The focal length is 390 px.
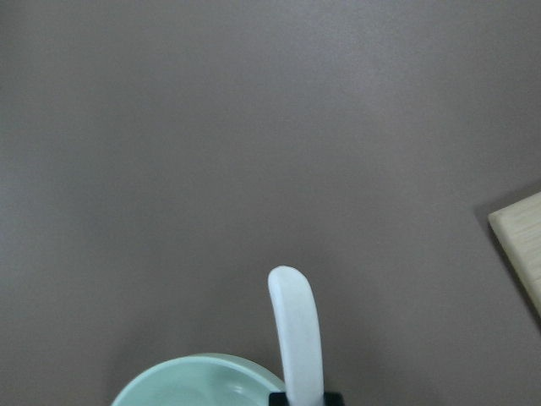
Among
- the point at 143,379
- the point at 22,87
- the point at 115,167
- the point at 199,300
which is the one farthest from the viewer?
the point at 22,87

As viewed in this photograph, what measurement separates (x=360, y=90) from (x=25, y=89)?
10.55 inches

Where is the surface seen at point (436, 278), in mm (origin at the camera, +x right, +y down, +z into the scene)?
(102, 48, 241)

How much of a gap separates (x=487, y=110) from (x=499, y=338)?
0.454ft

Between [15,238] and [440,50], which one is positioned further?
[15,238]

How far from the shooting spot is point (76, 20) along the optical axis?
1.028ft

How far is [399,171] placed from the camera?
0.25 metres

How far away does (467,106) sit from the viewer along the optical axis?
245mm

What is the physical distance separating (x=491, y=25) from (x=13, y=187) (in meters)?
0.37

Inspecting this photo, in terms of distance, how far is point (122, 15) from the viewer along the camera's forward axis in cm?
30.4

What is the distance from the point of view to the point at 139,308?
0.933 feet

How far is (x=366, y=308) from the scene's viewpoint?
25.0 cm

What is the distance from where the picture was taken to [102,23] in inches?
12.12

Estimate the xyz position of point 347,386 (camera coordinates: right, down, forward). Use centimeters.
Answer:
(4.8, 11.8, 24.9)

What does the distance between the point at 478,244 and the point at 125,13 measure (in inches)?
11.90

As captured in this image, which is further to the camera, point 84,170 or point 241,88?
point 84,170

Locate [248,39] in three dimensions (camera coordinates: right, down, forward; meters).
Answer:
(-0.017, -0.116, 0.280)

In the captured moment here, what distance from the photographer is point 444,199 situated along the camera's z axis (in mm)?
244

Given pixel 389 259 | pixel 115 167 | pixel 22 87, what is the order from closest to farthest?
pixel 389 259, pixel 115 167, pixel 22 87

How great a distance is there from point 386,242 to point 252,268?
9.1 centimetres

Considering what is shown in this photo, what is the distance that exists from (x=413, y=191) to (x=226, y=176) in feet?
0.41

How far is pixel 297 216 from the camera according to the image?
264 mm

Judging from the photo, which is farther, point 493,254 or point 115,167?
point 115,167
